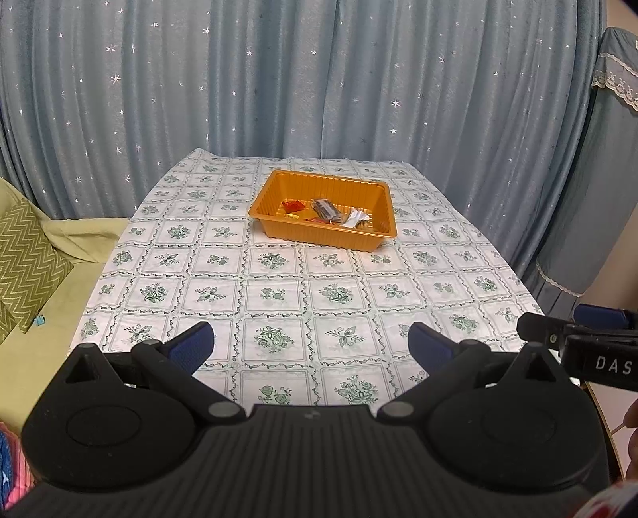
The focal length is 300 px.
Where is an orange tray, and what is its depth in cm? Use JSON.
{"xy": [284, 186], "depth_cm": 69.7}
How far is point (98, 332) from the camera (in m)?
0.361
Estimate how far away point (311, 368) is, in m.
0.367
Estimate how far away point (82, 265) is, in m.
0.953
